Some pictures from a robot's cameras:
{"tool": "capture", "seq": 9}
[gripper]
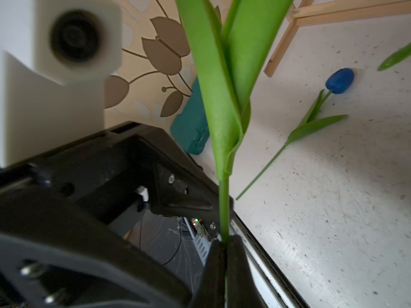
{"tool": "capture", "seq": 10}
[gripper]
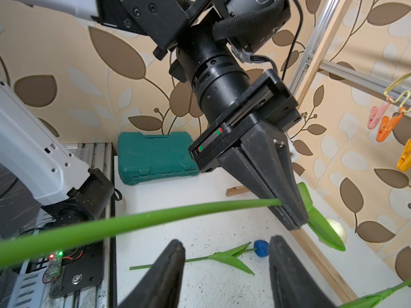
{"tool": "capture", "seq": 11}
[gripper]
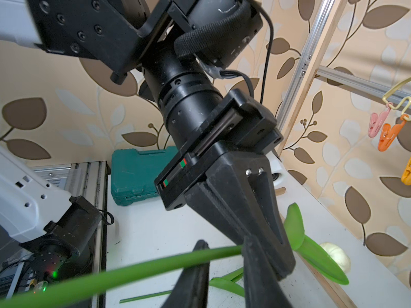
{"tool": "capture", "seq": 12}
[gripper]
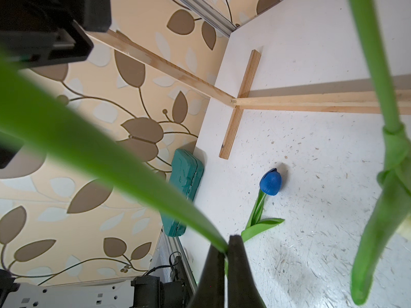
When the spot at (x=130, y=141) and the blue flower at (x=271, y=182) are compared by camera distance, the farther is the spot at (x=130, y=141).
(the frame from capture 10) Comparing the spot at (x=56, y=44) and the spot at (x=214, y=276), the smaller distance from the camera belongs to the spot at (x=214, y=276).
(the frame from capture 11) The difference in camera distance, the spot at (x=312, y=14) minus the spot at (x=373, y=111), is 12 cm.
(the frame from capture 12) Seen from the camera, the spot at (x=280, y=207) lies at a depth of 28 cm.
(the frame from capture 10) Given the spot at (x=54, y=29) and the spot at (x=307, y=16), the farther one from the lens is the spot at (x=307, y=16).
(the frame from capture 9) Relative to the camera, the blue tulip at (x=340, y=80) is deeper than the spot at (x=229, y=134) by 19 cm.
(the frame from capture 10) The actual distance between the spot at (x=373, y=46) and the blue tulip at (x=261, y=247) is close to 68 cm.
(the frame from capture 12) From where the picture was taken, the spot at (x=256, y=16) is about 51 cm away.
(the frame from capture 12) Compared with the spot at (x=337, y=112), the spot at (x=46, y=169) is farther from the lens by 36 cm.
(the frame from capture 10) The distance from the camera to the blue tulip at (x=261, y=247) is 42 cm.
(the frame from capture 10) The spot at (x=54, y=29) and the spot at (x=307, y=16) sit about 79 cm from each other.
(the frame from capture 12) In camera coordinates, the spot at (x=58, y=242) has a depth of 64 cm.
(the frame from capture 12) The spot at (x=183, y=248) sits 56 cm from the camera.
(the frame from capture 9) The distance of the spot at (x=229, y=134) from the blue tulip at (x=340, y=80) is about 31 cm.
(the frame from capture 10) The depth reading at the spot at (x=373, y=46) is 49 cm.
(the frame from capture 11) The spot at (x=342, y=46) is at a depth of 55 cm.
